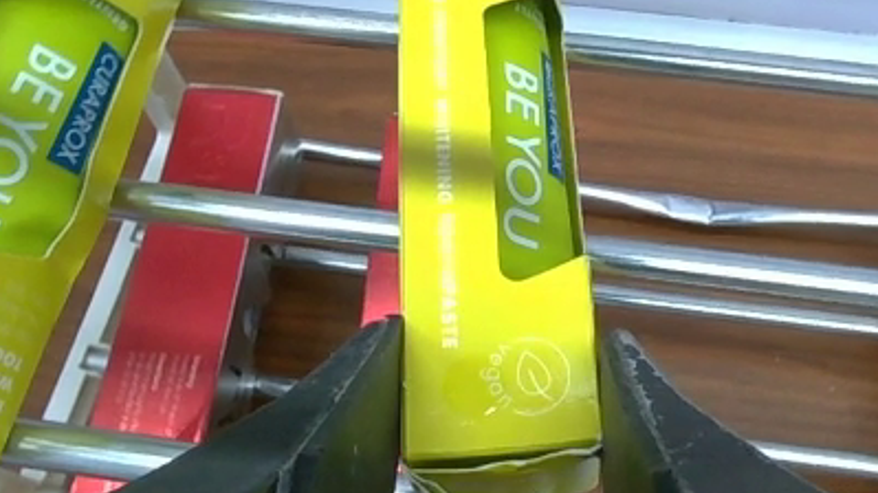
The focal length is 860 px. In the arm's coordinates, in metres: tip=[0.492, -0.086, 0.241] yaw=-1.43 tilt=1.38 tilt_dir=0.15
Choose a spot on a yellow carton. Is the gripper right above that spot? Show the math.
Yellow carton: pixel (494, 225)
Where the gripper would land: (501, 349)
Gap right in the picture ≈ -0.001 m
Gap up in the picture ≈ 0.021 m
Picture right, in the arm's axes = (cos(yaw), sin(yaw)) = (cos(-1.43), sin(-1.43)) = (0.140, -0.990)
Picture up, in the arm's axes = (-sin(yaw), cos(yaw)) = (0.990, 0.140)
Move = gap right × picture right + gap up × picture up = -0.001 × (0.140, -0.990) + 0.021 × (0.990, 0.140) = (0.021, 0.004) m
Target = tip + move = (0.492, -0.086) + (0.021, 0.004) = (0.513, -0.082) m
Length of the move = √(0.021² + 0.004²) = 0.021 m
Lined up (within 0.02 m)? 0.021 ≥ 0.02, so no
